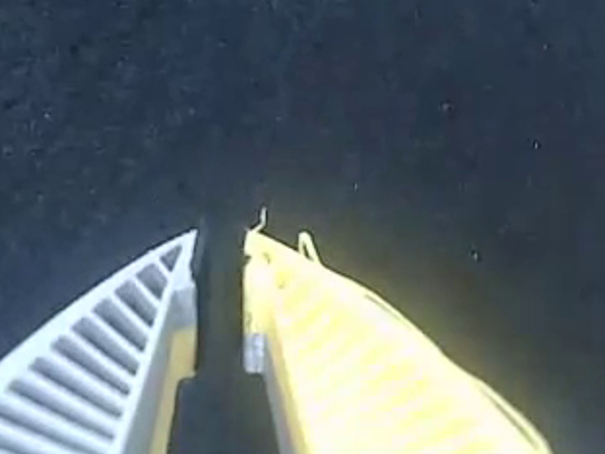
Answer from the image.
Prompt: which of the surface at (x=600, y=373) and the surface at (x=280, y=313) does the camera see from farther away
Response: The farther one is the surface at (x=600, y=373).

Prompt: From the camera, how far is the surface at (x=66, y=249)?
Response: Maybe 180 mm.

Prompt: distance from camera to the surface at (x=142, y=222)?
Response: Close to 187 mm.

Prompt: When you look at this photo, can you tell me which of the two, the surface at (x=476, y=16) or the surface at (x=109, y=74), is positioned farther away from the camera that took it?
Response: The surface at (x=476, y=16) is deeper.

